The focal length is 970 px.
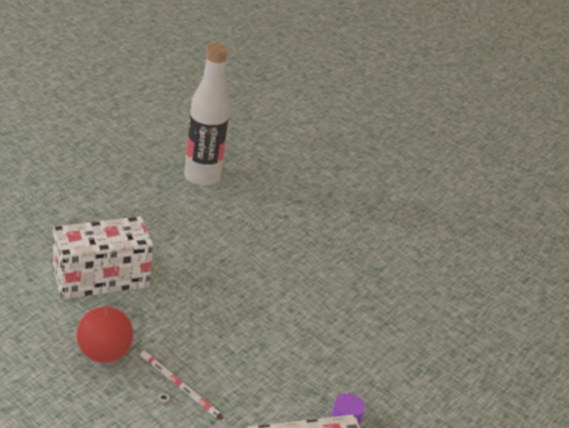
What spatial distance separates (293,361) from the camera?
1271 millimetres

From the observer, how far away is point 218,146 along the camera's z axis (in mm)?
1510

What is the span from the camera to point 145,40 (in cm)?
189.9

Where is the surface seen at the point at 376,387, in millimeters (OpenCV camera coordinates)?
(116, 222, 1257)

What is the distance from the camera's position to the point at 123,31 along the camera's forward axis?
1.913 meters

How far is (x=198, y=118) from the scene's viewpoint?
1.476 metres

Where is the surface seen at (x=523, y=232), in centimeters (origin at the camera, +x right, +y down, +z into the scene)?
(37.7, 2.9, 157.1)

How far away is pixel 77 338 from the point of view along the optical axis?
1.198 meters

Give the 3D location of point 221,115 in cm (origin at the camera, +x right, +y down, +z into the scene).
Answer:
(-9.5, -15.0, 147.4)

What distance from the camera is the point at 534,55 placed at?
2.079 meters

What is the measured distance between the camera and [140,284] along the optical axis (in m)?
1.331

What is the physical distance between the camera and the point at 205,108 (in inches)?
57.55
